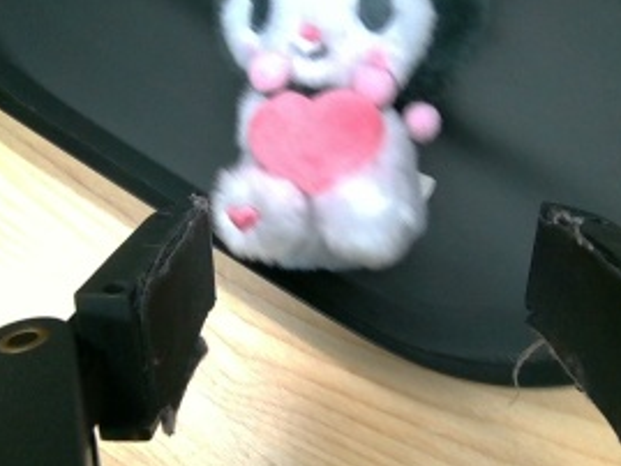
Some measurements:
**How far is the point at [174, 65] from me, looking through this camera? Use inches.**
Roughly 6.8 inches.

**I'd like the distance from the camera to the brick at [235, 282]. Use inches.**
I can't answer that: there isn't a brick in the photo.

**Which is nearer in depth, the point at [137, 271] or the plush toy at [326, 148]?**
The point at [137, 271].

**What's the depth to the black tray at [589, 114]? Use inches.**
Roughly 6.3 inches.

